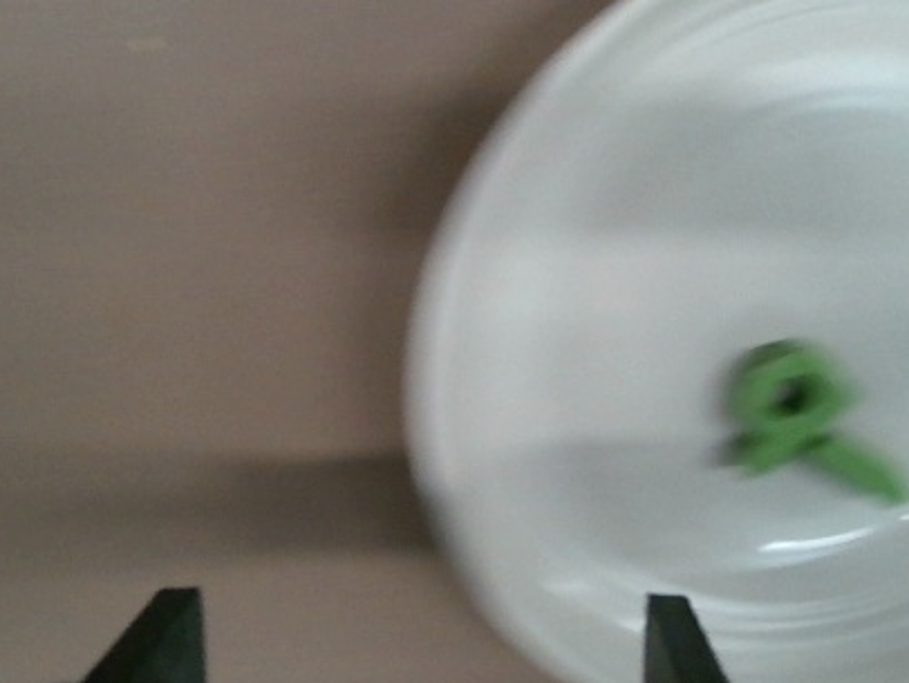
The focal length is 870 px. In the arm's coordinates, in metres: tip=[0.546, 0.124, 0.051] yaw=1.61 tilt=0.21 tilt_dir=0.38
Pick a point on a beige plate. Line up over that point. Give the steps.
Beige plate: pixel (840, 169)
Going straight down, the gripper lands at: (425, 477)
Error right in the picture ≈ 0.096 m
Error up in the picture ≈ 0.076 m
Picture right, in the arm's axes = (cos(yaw), sin(yaw)) = (cos(1.61), sin(1.61)) = (-0.039, 0.999)
Picture up, in the arm's axes = (-sin(yaw), cos(yaw)) = (-0.999, -0.039)
Move = error right × picture right + error up × picture up = 0.096 × (-0.039, 0.999) + 0.076 × (-0.999, -0.039) = (-0.080, 0.093) m
New position = tip + move = (0.546, 0.124) + (-0.080, 0.093) = (0.466, 0.217) m
Distance to move = √((-0.080)² + 0.093²) = 0.123 m
Lined up before the move (within 0.02 m)? 0.123 ≥ 0.02, so no
